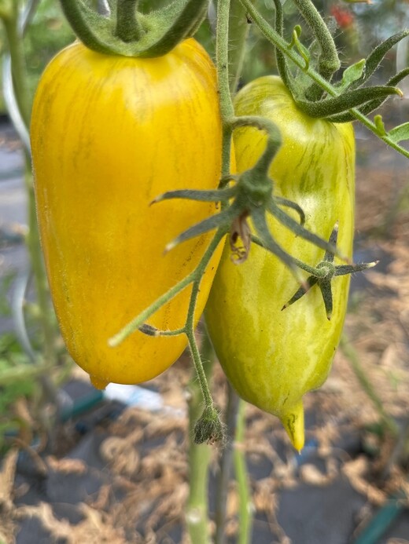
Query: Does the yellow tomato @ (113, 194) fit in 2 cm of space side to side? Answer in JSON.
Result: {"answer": false}
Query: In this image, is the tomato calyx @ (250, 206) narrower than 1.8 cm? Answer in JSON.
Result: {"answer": false}
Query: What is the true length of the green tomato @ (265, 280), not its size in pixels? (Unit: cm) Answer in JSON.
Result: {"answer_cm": 11.1}
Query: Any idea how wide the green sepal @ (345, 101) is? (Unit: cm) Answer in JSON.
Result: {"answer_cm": 0.5}
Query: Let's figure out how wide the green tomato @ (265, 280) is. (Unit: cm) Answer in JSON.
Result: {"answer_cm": 3.9}
